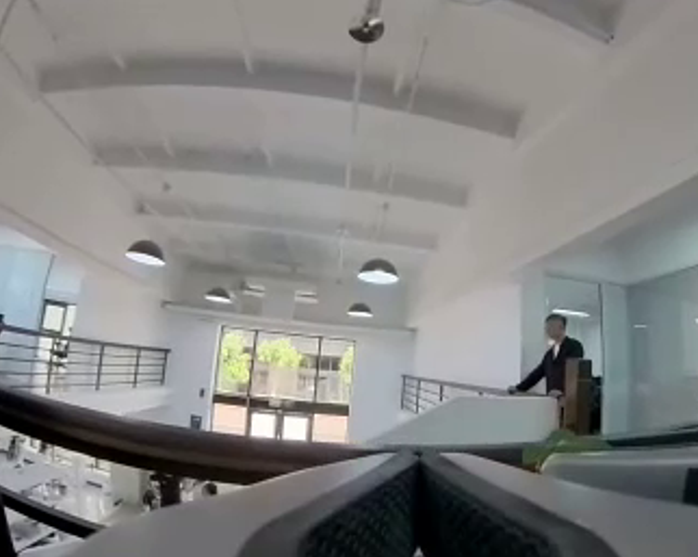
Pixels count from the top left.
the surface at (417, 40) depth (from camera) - 98.0 inches
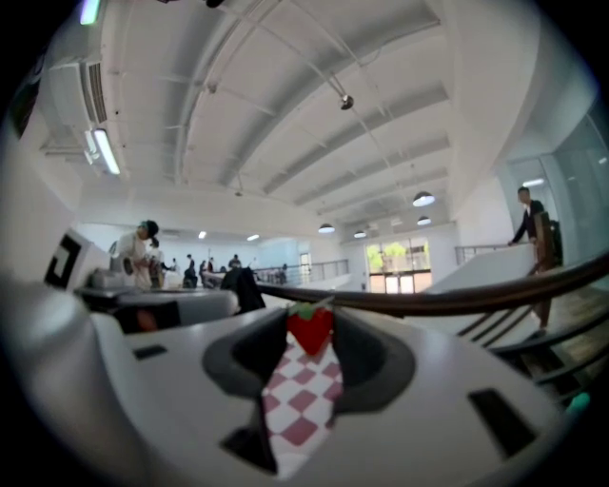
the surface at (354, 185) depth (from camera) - 190.2 inches
